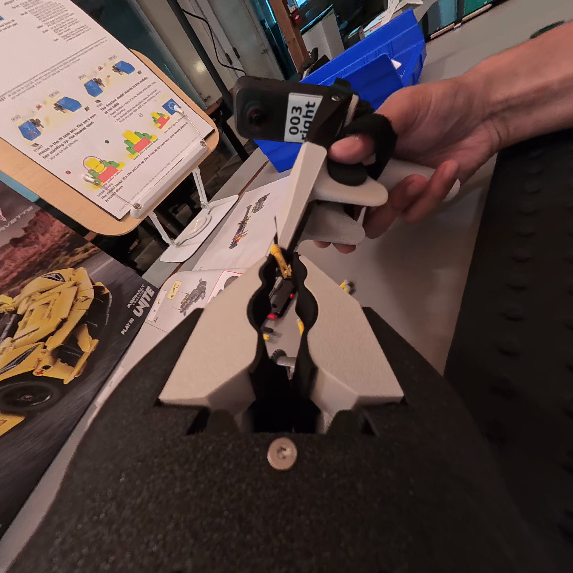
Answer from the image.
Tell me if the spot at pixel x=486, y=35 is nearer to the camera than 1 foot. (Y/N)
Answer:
N
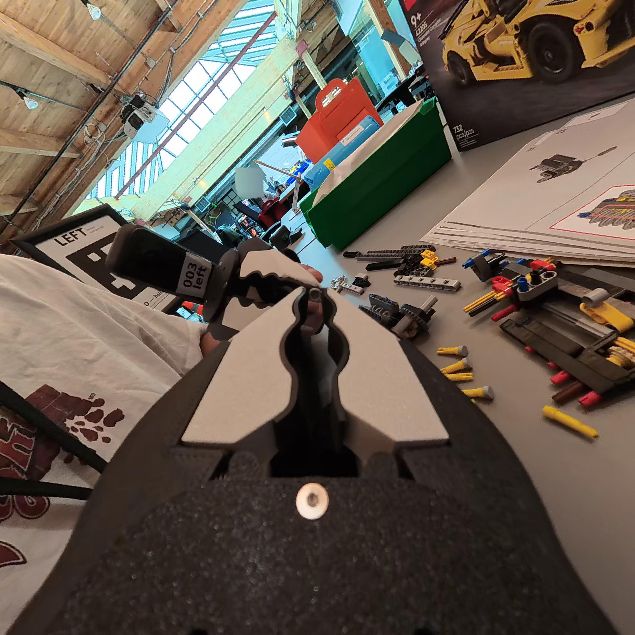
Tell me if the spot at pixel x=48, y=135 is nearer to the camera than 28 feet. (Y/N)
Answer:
Y
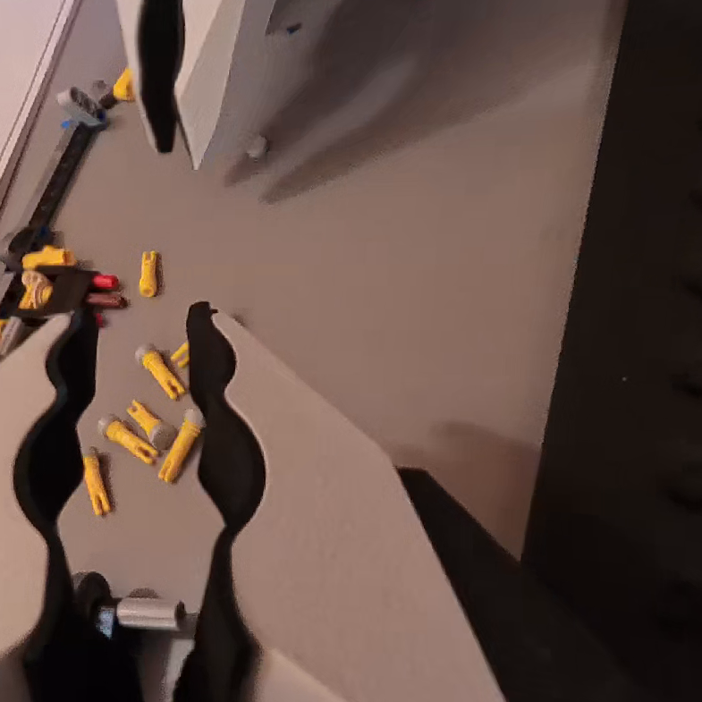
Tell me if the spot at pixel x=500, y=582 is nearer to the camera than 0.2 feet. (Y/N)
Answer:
N
